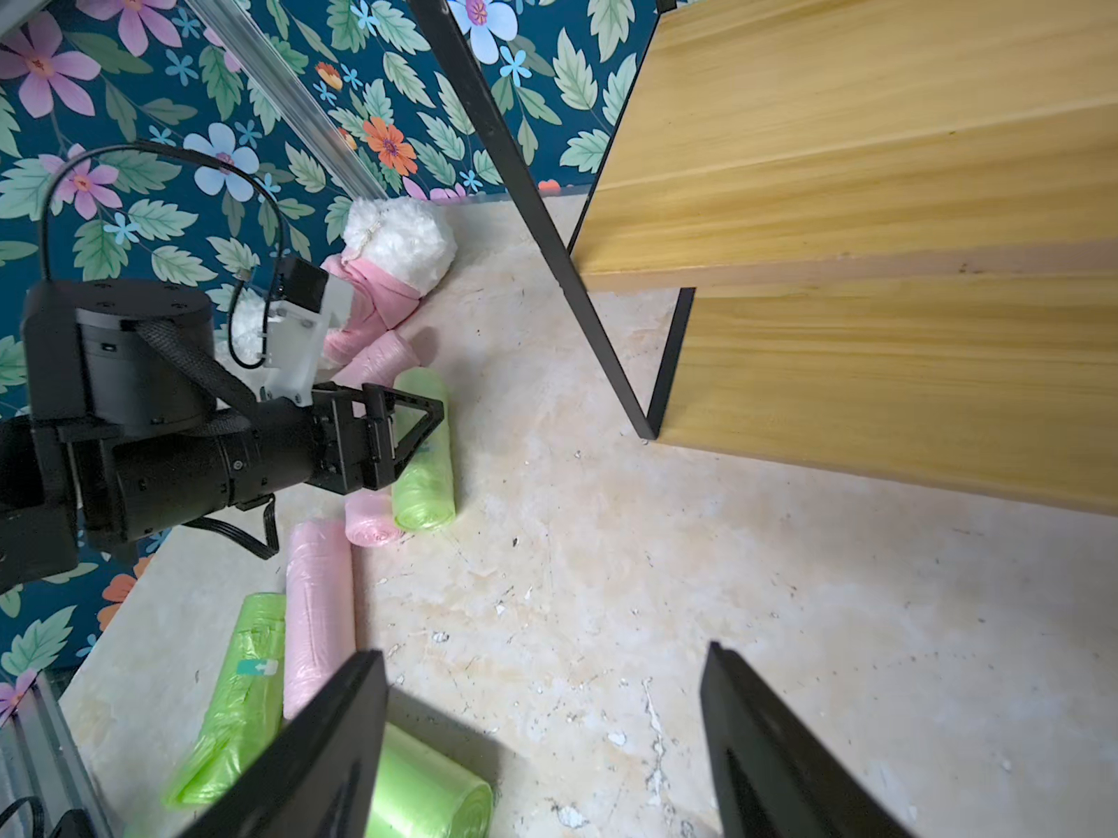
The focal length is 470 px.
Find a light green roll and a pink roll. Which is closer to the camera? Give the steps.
Light green roll: pixel (431, 801), depth ~ 25.8 cm
Pink roll: pixel (319, 577), depth ~ 37.5 cm
Depths: 25.8 < 37.5
Closer: light green roll
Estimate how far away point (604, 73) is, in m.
0.464
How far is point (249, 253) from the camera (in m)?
0.671
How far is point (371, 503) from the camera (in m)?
0.392
